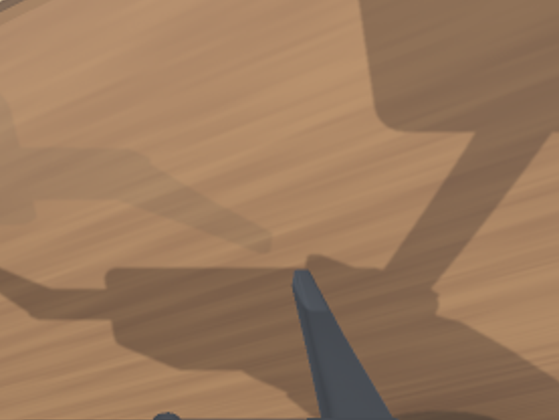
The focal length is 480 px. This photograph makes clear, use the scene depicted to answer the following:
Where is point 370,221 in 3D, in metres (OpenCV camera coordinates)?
(0.023, 0.003, 0.136)

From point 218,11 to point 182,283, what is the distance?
8.0 centimetres

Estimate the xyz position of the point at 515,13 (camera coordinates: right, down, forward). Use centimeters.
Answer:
(4.7, -4.1, 10.6)

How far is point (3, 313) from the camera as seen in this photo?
14.0cm

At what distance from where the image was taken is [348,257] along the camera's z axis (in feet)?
0.472

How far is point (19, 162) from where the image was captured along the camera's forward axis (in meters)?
0.109

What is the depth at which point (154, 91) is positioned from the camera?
10.3 cm

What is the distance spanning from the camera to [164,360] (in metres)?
0.164

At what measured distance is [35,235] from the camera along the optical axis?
4.85 inches

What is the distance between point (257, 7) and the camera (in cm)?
9.6

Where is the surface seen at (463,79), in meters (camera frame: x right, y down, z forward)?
(0.040, -0.029, 0.113)

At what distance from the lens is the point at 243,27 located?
0.321 feet

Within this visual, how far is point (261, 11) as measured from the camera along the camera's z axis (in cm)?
9.7
